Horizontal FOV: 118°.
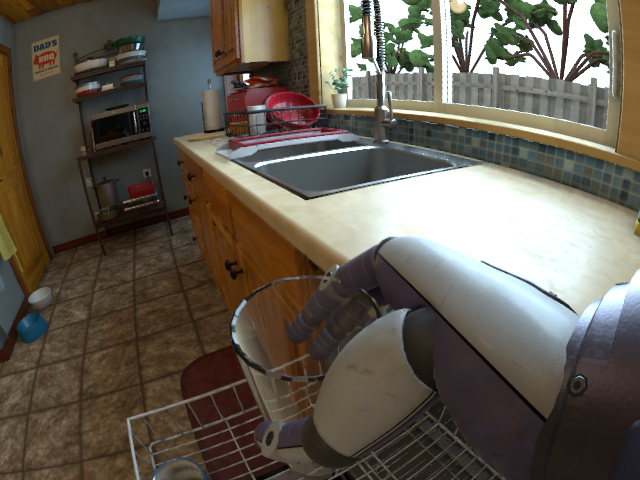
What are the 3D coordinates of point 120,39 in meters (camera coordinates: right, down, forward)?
(-1.706, -1.715, 1.873)

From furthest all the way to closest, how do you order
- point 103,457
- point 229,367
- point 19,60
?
point 19,60 > point 229,367 > point 103,457

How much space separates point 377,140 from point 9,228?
2.686m

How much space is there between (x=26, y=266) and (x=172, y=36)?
2485mm

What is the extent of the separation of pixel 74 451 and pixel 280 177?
137.7cm

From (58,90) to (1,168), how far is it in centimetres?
95.2

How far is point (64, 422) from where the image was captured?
883 millimetres

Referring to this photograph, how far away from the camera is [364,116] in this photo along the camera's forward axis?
3.880 ft

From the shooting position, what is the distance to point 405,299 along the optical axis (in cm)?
9.4

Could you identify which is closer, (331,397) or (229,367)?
(331,397)

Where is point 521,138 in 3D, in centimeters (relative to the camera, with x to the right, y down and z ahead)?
(51.7, -26.1, 65.0)

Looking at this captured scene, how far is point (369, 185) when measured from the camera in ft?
1.914

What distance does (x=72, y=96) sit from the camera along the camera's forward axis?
203.8 cm

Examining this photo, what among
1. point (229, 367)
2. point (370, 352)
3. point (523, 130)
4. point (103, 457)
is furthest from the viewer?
point (229, 367)

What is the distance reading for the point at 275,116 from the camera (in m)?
1.233

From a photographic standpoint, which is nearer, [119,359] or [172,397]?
[172,397]

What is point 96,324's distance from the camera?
1.518 metres

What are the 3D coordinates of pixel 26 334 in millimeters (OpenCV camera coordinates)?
(-1862, 600, 1272)

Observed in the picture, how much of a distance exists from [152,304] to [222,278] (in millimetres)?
695

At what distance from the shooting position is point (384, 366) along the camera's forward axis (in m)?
0.076

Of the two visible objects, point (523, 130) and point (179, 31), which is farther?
point (179, 31)

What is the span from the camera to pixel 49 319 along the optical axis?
59.57 inches

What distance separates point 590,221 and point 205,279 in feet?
6.669
